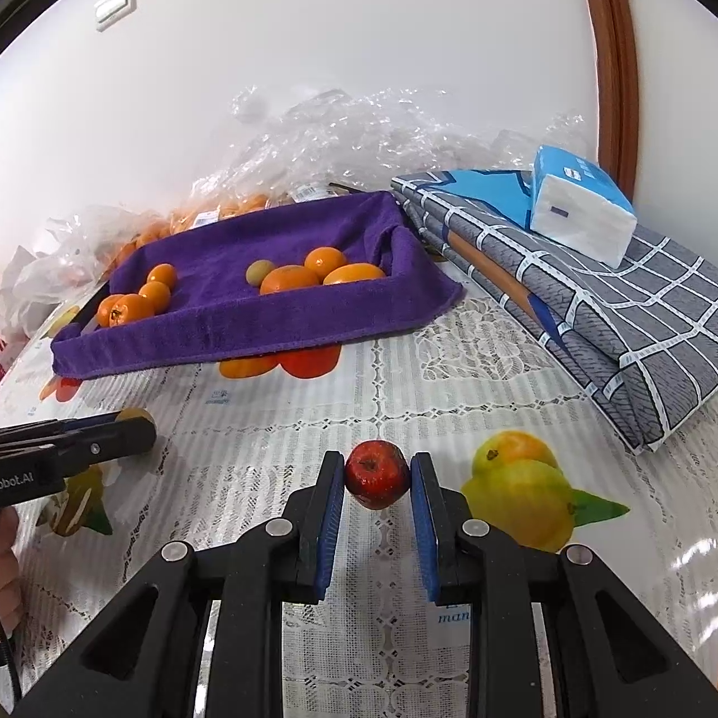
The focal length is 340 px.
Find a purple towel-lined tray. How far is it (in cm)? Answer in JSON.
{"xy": [217, 319], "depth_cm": 19.8}
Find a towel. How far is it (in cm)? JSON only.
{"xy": [654, 334], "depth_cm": 14.8}
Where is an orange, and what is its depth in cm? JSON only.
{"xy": [291, 276], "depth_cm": 21.7}
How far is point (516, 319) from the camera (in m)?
0.202
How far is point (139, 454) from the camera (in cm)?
16.4
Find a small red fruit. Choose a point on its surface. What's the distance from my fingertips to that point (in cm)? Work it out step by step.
Where the fingertips would meet: pixel (379, 470), depth ≈ 12.9 cm
Small red fruit: pixel (378, 477), depth ≈ 10.9 cm
Forward = object depth - fingertip depth = 10.9 - 12.9 = -2.0 cm
Right of the fingertips ≈ -0.1 cm
Down from the fingertips ≈ -0.3 cm
Straight-line distance = √(forward² + right² + down²) = √((-2.0)² + (-0.1)² + (-0.3)²) = 2.0 cm
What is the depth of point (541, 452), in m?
0.141
